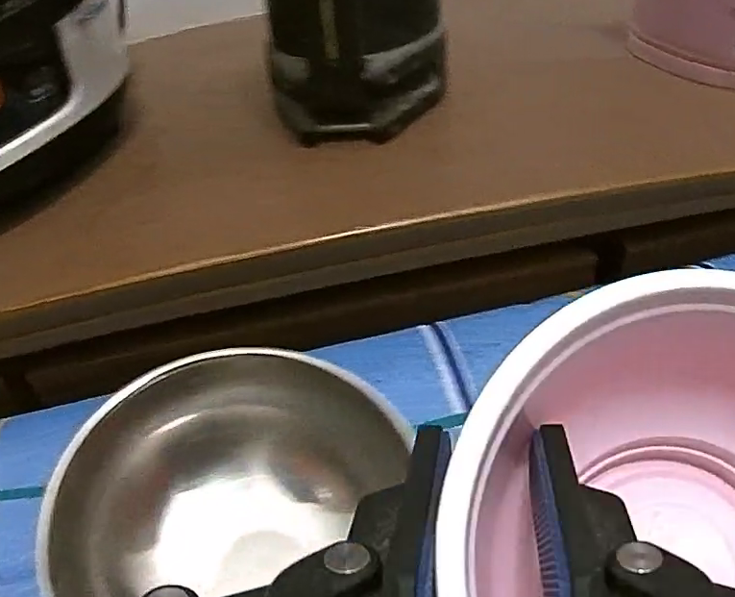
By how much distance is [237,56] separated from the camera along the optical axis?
1.512 feet

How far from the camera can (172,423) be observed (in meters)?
0.20

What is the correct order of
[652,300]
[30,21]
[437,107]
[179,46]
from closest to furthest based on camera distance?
[652,300] → [30,21] → [437,107] → [179,46]

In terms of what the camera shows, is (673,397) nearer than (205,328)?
Yes

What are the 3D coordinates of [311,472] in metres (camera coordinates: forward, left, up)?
(0.193, 0.020, -0.058)

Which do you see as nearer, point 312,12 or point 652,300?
point 652,300

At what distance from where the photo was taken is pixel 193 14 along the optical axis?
1.764 feet

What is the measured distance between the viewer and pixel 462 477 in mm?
94

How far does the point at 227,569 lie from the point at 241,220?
16.1 centimetres

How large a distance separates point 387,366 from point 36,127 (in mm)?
239

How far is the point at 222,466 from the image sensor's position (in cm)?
19.6

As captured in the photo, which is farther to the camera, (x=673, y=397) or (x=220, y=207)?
(x=220, y=207)

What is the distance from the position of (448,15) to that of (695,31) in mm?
229

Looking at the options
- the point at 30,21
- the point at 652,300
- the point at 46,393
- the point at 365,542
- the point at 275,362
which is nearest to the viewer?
the point at 365,542

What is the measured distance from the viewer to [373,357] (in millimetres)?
269

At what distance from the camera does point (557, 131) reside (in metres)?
0.32

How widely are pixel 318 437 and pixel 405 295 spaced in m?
0.12

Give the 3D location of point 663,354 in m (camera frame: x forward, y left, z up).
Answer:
(0.118, -0.065, -0.013)

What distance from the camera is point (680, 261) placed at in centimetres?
31.1

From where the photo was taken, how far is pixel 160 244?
0.906 feet

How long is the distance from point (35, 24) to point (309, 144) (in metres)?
0.18

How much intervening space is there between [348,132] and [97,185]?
0.16 m

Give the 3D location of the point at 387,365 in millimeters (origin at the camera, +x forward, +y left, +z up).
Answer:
(263, -9, -30)
